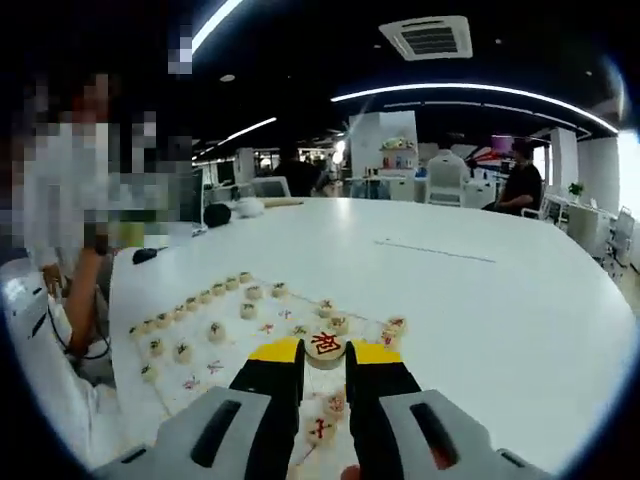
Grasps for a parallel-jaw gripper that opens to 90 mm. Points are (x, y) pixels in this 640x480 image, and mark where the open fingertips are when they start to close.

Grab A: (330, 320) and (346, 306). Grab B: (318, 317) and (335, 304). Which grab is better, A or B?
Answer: B

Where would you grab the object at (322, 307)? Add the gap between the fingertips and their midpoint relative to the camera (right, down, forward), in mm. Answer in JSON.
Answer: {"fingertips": [[311, 312], [343, 309]], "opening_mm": 44, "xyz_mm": [5, 93, 273]}

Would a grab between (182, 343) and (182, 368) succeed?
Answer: Yes

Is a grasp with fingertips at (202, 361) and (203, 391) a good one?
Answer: No

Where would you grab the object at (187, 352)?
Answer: [[181, 368], [185, 342]]

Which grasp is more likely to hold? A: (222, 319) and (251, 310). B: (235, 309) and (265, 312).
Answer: B

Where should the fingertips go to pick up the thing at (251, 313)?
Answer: [[235, 316], [264, 308]]

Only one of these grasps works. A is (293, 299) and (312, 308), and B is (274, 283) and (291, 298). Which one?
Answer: B

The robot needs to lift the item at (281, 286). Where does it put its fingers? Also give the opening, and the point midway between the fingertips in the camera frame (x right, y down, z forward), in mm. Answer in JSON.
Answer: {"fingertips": [[270, 300], [288, 282]], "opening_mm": 55, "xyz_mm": [-71, 80, 328]}

